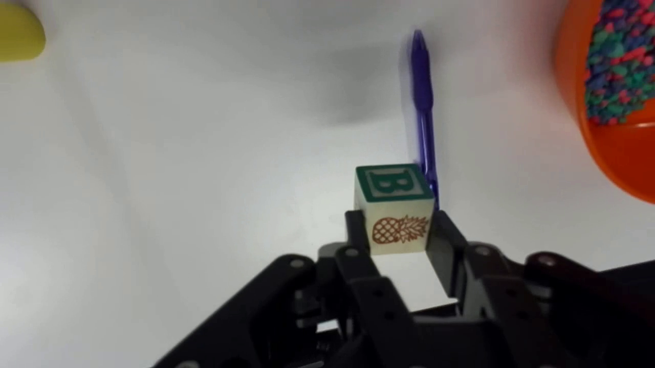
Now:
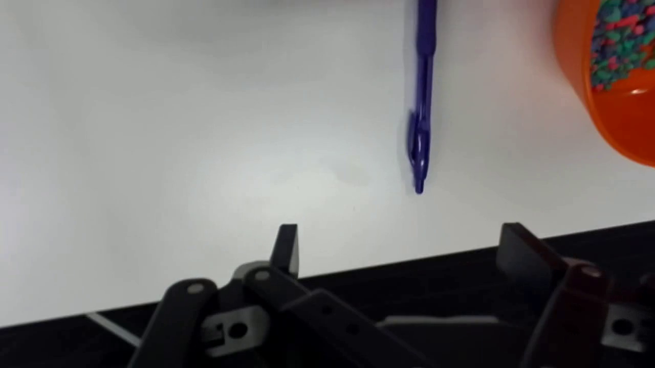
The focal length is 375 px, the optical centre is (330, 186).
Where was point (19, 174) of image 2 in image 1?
[58, 251]
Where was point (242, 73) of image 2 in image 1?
[249, 144]
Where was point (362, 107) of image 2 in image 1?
[367, 163]
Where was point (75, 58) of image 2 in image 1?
[100, 146]
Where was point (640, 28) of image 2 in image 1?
[649, 59]
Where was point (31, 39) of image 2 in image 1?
[62, 135]
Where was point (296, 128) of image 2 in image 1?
[304, 188]
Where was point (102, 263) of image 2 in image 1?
[136, 326]
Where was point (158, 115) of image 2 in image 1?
[176, 188]
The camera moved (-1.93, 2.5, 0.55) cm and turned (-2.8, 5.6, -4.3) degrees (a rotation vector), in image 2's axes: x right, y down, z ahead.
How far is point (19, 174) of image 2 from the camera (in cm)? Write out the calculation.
Same point in image 1: (58, 251)
Lens distortion: small
Without the rotation = (58, 251) rotated by (2.8, -5.6, 4.3) degrees = (-4, 213)
Parallax in y = 213 - 174 = 39 px
Pixels from centre = 213 - 186 = 27 px
Depth = (focal length * move down - pixels from centre * move ahead) / parallax = (375 * 2.5 - 27 * 0.55) / 39 = (937.5 - 14.85) / 39 = 922.65 / 39 = 23.7 cm
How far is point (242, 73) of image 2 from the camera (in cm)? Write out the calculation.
Same point in image 1: (249, 144)
Lens distortion: small
Without the rotation = (249, 144) rotated by (2.8, -5.6, 4.3) degrees = (213, 116)
Parallax in y = 116 - 73 = 43 px
Pixels from centre = 116 - 186 = -70 px
Depth = (focal length * move down - pixels from centre * move ahead) / parallax = (375 * 2.5 - (-70) * 0.55) / 43 = (937.5 - (-38.5)) / 43 = 976 / 43 = 22.7 cm
